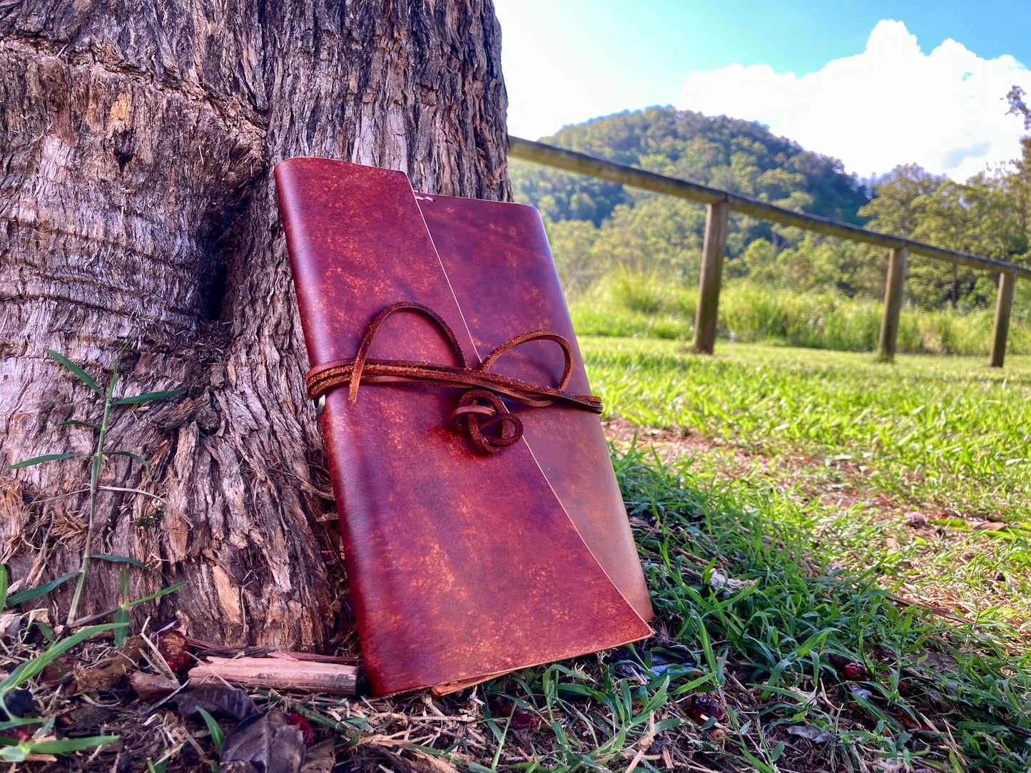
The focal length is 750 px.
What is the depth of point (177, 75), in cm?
37.2
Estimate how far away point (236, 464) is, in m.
0.350
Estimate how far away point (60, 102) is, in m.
0.351
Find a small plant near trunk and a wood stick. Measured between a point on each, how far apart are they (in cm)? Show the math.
Small plant near trunk: pixel (96, 471), depth ≈ 32.0 cm
Wood stick: pixel (276, 674), depth ≈ 29.7 cm
Gap across the image ≈ 11.5 cm
Depth gap = 32.0 − 29.7 = 2.3 cm
Distance = √(gap across the image² + depth gap²) = √(11.5² + 2.3²) = 11.7 cm
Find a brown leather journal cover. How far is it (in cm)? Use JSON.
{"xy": [419, 475], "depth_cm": 31.5}
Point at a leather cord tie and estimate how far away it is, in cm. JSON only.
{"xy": [461, 375], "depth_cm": 33.3}
